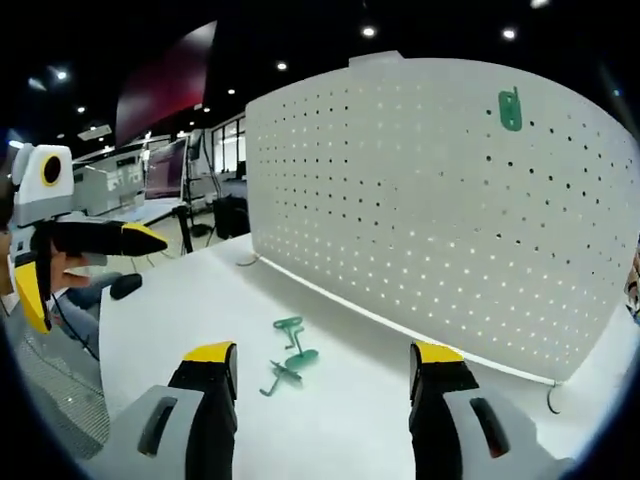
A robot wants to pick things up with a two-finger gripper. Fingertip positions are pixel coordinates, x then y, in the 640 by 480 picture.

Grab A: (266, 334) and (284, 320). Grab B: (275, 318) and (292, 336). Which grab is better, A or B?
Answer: B

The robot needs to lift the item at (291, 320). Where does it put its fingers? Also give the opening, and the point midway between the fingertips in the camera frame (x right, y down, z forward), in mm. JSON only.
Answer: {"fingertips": [[265, 331], [310, 319]], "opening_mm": 71, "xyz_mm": [-52, 116, 298]}

